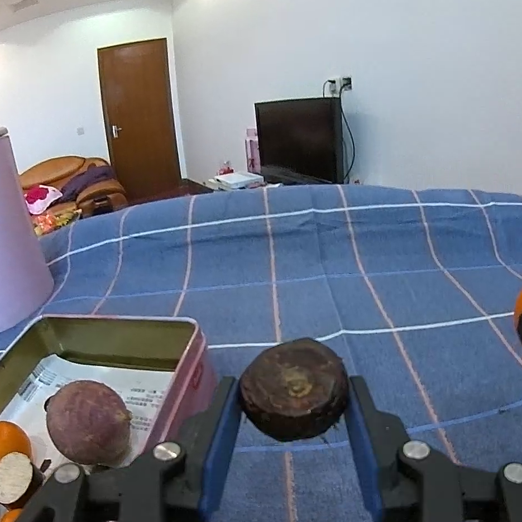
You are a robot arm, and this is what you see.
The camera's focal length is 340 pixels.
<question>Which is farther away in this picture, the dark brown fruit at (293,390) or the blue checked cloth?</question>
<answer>The blue checked cloth.</answer>
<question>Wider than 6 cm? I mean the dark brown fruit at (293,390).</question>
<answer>No.</answer>
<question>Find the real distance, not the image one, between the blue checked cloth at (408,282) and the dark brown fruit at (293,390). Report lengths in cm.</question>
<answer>24.4 cm.</answer>
